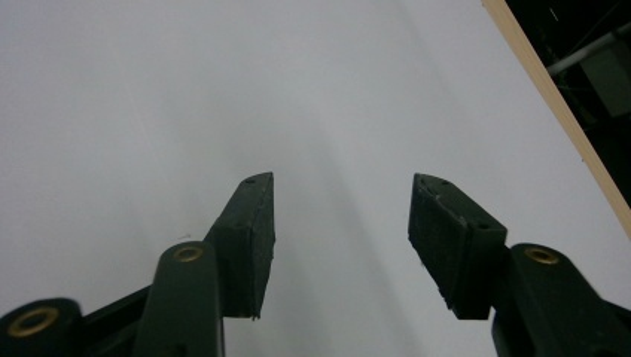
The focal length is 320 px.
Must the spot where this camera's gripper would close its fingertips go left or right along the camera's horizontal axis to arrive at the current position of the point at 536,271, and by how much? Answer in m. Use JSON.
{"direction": "right", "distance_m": 0.034}

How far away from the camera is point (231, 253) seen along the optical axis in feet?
0.240

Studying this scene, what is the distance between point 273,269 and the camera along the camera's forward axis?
17.6 cm

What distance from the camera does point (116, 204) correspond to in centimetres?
15.7

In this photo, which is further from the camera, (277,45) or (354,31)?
(354,31)

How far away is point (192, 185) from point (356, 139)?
114mm

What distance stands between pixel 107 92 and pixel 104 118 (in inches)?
0.60

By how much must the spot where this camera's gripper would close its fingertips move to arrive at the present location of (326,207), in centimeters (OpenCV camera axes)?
(-0.2, 1.2, 8.9)

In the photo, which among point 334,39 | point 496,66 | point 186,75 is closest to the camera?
point 186,75

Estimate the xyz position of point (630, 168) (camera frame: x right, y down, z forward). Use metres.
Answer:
(0.755, -0.022, 0.770)

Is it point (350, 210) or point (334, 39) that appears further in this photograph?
point (334, 39)

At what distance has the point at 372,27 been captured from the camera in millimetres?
277

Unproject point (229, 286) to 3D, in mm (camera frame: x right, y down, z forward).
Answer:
(-20, 25, 75)

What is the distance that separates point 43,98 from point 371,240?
0.194 metres

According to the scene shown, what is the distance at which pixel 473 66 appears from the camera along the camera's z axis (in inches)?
12.55

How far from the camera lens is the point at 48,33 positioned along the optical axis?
0.560 ft

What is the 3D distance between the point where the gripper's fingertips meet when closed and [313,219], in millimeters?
85

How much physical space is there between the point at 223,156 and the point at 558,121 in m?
0.396

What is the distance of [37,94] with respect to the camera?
0.160 metres

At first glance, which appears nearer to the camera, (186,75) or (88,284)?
(88,284)

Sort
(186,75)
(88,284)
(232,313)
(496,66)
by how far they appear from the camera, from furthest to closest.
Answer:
(496,66) → (186,75) → (88,284) → (232,313)

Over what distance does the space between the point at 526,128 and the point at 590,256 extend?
130mm

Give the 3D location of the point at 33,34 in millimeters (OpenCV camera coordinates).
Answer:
(-147, -75, 168)

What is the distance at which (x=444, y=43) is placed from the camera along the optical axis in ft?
1.021

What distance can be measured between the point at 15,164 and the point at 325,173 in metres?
0.156

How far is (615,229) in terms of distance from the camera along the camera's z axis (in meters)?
0.321

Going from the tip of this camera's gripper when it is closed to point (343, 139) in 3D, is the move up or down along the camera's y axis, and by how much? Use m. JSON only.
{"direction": "up", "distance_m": 0.033}
